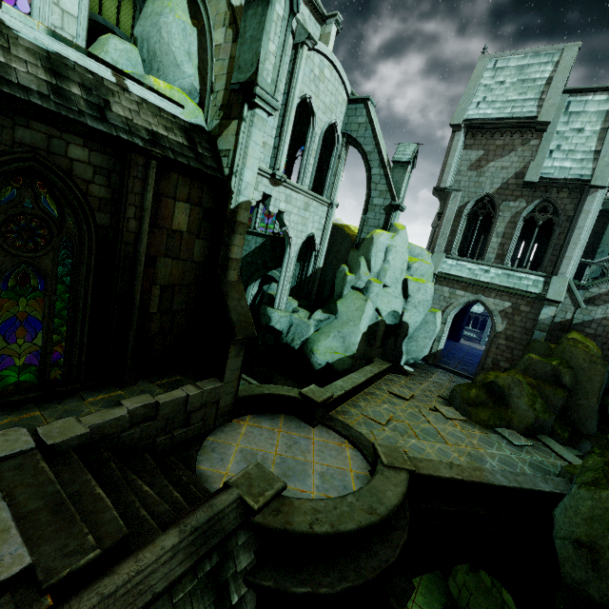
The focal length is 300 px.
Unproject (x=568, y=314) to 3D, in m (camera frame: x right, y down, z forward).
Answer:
(15.32, 0.58, 17.67)

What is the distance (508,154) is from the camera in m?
19.1

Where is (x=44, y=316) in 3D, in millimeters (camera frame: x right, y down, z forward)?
(-5445, 249, 6371)

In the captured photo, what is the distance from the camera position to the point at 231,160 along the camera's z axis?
858 cm

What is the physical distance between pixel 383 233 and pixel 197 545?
51.0 ft

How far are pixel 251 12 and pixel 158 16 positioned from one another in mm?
3264

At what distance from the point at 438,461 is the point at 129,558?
8.05m

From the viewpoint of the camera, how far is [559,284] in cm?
1739

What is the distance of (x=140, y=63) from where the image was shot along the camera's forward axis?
30.6 feet

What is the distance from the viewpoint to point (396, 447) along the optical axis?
354 inches

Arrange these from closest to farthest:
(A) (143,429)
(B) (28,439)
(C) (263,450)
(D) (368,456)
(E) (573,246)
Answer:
(B) (28,439) < (A) (143,429) < (C) (263,450) < (D) (368,456) < (E) (573,246)

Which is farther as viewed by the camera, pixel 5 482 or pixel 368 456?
pixel 368 456

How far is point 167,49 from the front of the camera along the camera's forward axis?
9016 mm

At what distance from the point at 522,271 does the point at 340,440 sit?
1619 cm

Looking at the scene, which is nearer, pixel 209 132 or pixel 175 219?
pixel 175 219

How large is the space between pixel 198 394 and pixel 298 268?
48.1 ft

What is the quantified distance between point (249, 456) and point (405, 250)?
46.5 ft

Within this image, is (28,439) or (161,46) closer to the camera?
(28,439)

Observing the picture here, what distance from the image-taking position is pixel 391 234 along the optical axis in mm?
17469

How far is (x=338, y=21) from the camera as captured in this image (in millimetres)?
19672

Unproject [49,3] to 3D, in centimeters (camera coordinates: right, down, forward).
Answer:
(-650, -766, 775)

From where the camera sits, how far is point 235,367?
30.7ft

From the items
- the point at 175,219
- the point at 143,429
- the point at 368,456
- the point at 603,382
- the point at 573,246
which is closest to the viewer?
the point at 143,429
